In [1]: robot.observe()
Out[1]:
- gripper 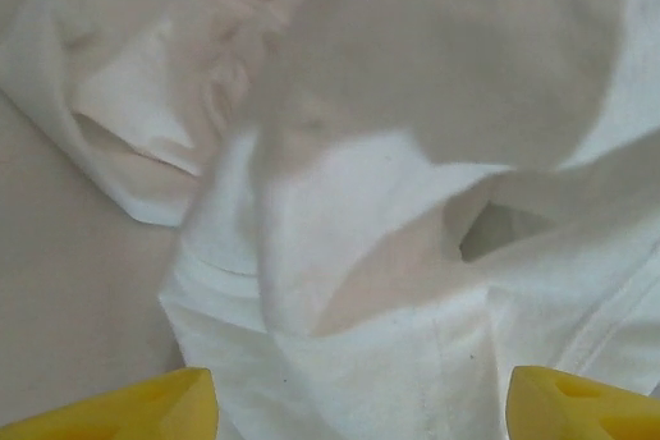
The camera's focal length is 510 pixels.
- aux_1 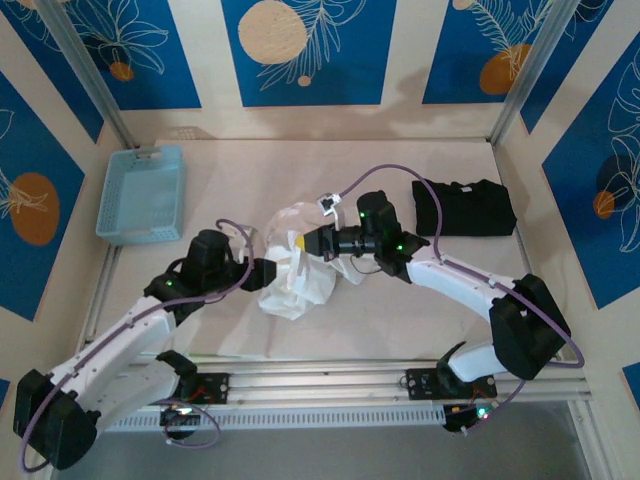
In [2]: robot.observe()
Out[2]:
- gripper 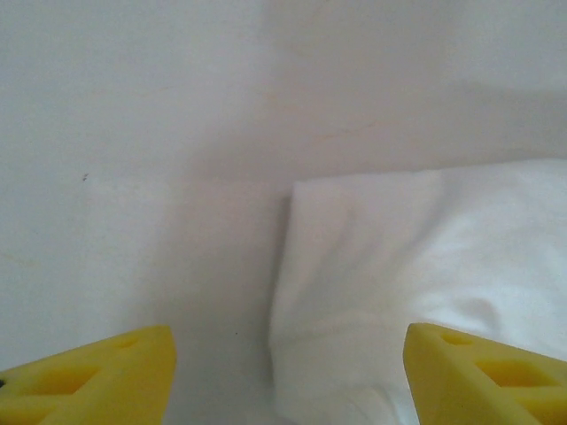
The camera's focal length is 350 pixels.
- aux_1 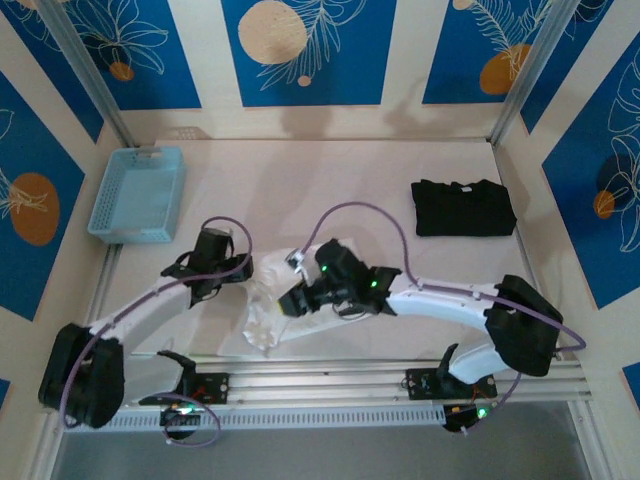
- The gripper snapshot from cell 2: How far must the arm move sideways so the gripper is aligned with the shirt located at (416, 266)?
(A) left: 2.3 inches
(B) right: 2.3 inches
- B
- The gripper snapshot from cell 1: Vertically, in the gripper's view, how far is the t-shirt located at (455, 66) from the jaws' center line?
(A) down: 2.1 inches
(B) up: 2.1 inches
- B
